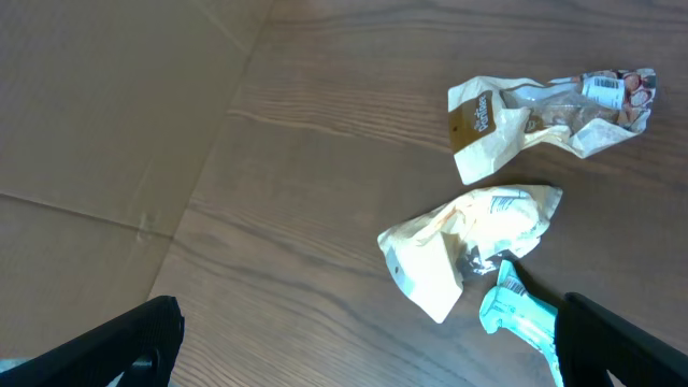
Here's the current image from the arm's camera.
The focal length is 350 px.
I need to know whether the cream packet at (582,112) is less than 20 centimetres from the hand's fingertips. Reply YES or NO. NO
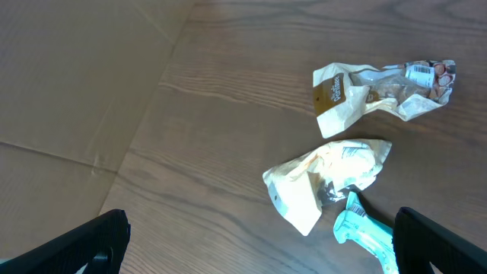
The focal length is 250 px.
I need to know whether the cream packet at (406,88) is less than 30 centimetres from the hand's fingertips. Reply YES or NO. NO
